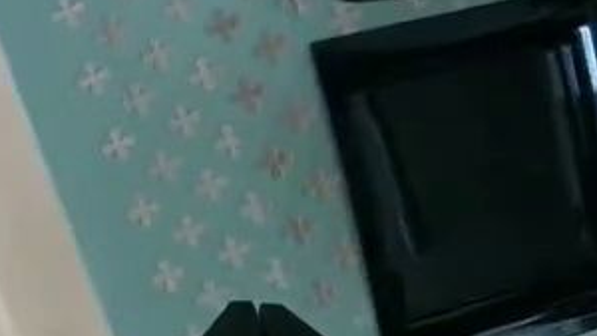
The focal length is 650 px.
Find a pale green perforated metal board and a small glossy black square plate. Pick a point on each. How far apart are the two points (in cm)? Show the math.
Pale green perforated metal board: pixel (166, 162), depth ≈ 14.6 cm
Small glossy black square plate: pixel (522, 162), depth ≈ 13.6 cm
Gap in the image plane ≈ 7.6 cm
Depth gap = 14.6 − 13.6 = 1.0 cm
Distance = √(gap in the image plane² + depth gap²) = √(7.6² + 1.0²) = 7.7 cm
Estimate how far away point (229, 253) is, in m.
0.15
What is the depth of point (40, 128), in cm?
14.8
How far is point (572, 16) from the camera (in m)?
0.13
